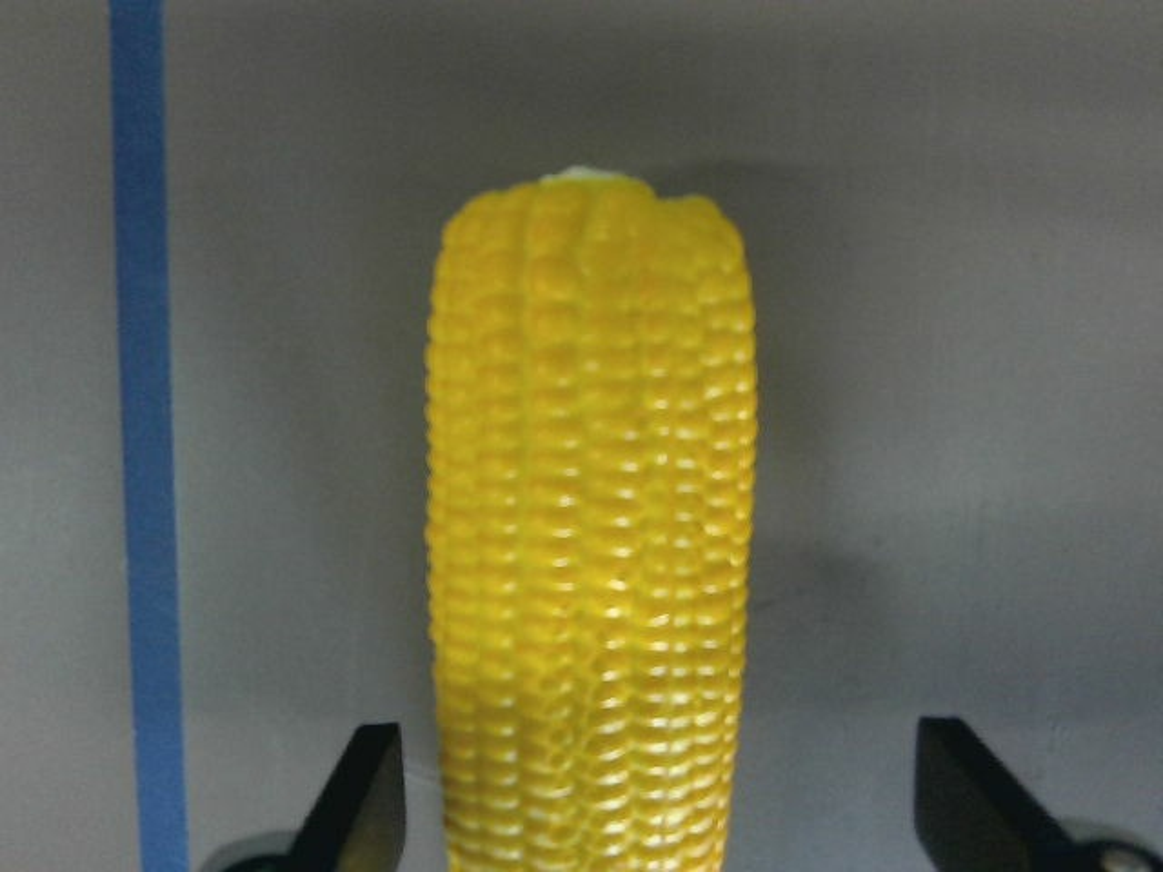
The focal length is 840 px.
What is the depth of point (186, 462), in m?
0.160
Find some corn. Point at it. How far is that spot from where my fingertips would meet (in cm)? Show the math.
Where the fingertips would meet: pixel (651, 740), depth ≈ 16.0 cm
Corn: pixel (591, 331), depth ≈ 11.4 cm
Ahead = object depth - fingertip depth = 11.4 - 16.0 = -4.6 cm
Right of the fingertips ≈ -1.2 cm
Down from the fingertips ≈ -7.2 cm
Total distance = sqrt(ahead^2 + right^2 + down^2) = sqrt((-4.6)^2 + (-1.2)^2 + (-7.2)^2) = 8.6 cm
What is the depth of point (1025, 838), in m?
0.110
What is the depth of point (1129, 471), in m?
0.159
